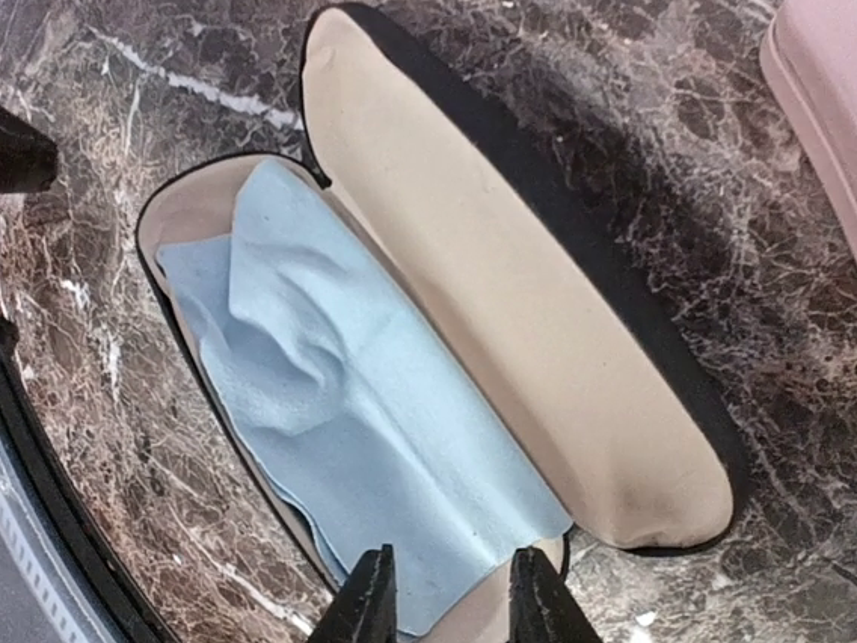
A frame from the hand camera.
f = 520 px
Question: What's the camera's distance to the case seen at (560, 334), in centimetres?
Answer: 10.0cm.

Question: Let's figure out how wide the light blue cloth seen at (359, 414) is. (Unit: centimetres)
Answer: 5.4cm.

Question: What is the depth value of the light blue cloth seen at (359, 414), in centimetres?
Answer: 13.3cm.

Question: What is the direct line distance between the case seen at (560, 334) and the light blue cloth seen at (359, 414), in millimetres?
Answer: 61mm.

